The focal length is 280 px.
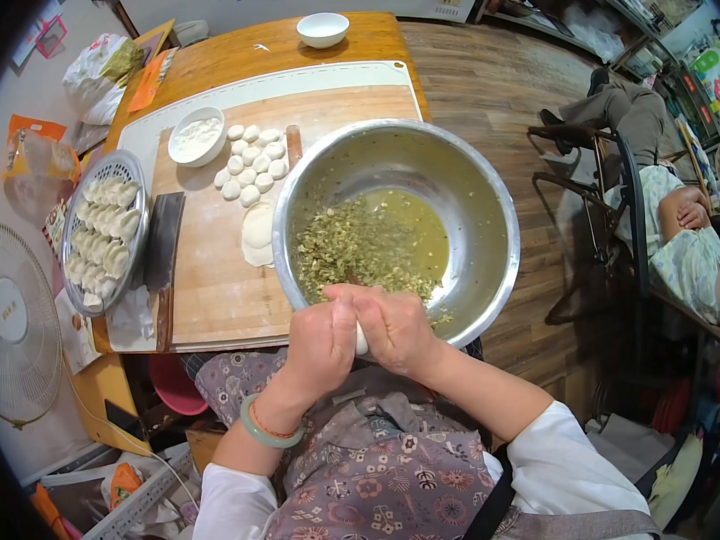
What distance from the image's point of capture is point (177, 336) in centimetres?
44.2

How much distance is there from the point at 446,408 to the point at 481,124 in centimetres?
143.1

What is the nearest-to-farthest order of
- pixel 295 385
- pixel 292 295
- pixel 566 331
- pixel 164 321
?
pixel 295 385, pixel 292 295, pixel 164 321, pixel 566 331

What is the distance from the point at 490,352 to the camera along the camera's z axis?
0.982 meters

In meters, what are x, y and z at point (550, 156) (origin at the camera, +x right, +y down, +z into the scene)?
(1.038, -0.630, 1.162)

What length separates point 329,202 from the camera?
0.450 meters

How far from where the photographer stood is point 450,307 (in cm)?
42.4

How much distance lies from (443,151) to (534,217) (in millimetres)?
978

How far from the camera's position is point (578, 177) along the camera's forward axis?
3.765 ft

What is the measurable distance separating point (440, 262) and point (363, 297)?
276 mm

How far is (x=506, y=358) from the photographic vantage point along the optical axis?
3.226 ft

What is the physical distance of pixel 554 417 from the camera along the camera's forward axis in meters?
0.222

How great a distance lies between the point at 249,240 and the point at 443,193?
348 millimetres

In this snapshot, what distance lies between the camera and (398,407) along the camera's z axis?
0.900 ft

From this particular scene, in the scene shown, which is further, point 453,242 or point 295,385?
point 453,242

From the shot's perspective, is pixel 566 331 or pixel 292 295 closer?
pixel 292 295

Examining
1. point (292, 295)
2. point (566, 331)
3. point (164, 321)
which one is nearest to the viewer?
point (292, 295)

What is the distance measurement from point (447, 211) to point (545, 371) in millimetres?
1056

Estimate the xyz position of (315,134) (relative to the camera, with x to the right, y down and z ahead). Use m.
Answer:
(-0.091, -0.263, 0.492)

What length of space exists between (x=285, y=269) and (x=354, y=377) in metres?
0.212

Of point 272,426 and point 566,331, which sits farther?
point 566,331

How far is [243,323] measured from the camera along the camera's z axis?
447mm

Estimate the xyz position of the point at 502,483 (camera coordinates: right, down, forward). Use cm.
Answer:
(13.6, 21.5, 18.6)
